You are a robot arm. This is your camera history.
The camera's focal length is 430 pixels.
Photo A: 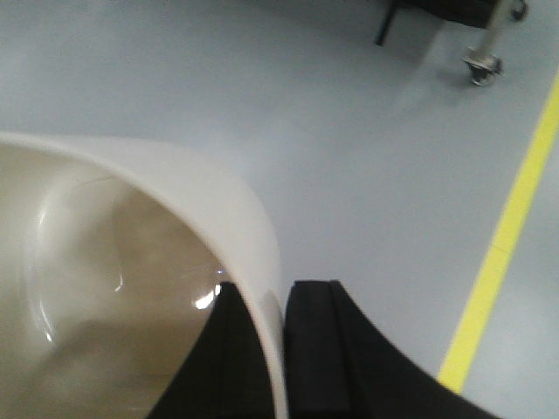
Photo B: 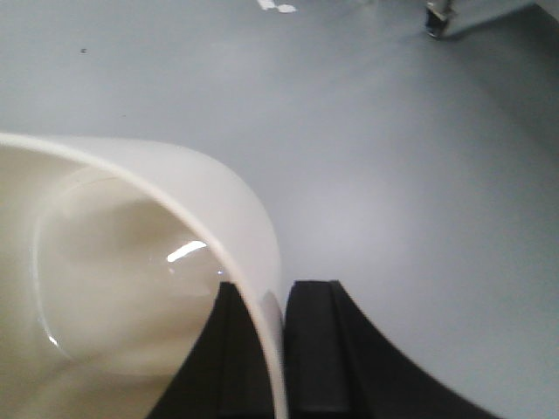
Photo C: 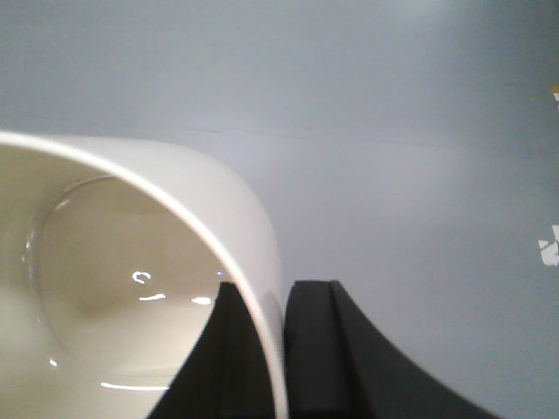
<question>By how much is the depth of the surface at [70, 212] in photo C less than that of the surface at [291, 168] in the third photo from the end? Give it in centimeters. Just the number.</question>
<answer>121.7</answer>
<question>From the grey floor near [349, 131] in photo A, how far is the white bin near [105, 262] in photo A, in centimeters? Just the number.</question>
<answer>123.5</answer>
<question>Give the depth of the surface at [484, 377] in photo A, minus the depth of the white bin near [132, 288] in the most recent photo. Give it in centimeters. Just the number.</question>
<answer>97.9</answer>
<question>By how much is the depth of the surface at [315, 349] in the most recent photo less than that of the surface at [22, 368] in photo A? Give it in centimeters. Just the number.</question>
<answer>8.1</answer>
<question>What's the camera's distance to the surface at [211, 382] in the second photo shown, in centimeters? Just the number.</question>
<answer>8.3</answer>
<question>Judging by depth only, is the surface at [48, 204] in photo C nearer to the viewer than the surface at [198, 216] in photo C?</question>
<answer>no</answer>
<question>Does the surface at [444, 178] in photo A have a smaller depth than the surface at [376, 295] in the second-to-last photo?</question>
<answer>no</answer>
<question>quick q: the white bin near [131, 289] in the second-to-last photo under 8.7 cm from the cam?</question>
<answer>no</answer>
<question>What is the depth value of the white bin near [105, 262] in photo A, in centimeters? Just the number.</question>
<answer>18.6</answer>
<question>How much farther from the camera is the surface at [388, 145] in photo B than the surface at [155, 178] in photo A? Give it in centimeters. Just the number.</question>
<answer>121.6</answer>
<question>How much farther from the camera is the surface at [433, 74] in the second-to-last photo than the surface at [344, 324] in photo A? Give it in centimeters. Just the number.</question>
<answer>129.4</answer>
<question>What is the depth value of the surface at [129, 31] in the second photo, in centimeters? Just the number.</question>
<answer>161.9</answer>
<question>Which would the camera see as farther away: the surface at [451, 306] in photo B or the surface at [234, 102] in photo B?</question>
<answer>surface at [234, 102] in photo B</answer>
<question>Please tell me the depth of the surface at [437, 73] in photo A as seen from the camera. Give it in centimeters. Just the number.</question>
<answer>152.3</answer>
